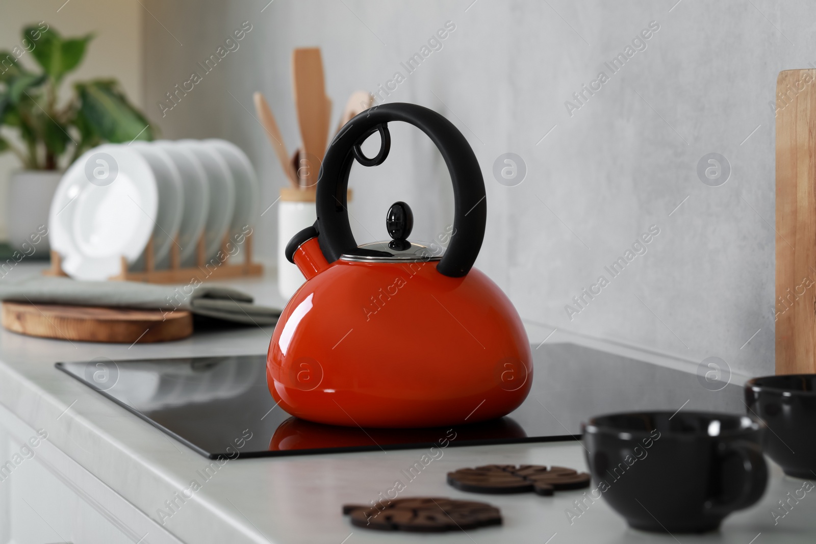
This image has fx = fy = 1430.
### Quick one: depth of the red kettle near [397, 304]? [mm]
around 1036 mm

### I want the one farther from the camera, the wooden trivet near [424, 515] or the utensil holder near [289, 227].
the utensil holder

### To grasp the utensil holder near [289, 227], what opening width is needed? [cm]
around 9.5 cm

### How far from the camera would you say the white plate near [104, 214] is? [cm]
around 196.0 cm

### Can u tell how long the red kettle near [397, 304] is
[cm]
around 23.5 cm

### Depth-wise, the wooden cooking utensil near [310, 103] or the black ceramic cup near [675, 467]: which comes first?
the black ceramic cup

